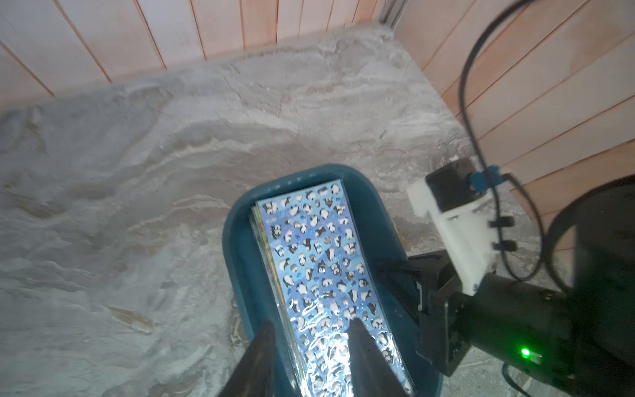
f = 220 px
The off-center distance of the storage box at (237, 241) from the gripper centerline is 7 centimeters left.
The distance from the fingertips to the stickers at (316, 260) is 13 centimeters.
The forward offset of the storage box at (237, 241) from the gripper's fingertips along the tool axis is 12 centimeters.
